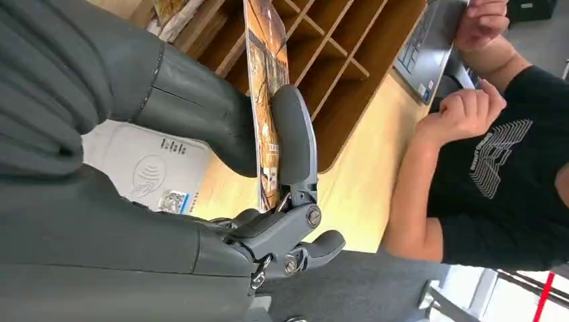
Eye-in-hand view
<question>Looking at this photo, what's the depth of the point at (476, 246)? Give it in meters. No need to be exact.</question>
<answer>0.60</answer>
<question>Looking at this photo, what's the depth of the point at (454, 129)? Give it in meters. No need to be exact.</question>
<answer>0.52</answer>
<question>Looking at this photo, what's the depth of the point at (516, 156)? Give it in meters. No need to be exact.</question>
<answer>0.63</answer>
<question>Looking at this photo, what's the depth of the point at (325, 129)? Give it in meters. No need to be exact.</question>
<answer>0.27</answer>
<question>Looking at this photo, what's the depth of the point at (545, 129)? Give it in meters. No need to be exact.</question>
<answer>0.61</answer>
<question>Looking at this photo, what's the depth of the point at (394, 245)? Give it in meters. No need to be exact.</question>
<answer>0.61</answer>
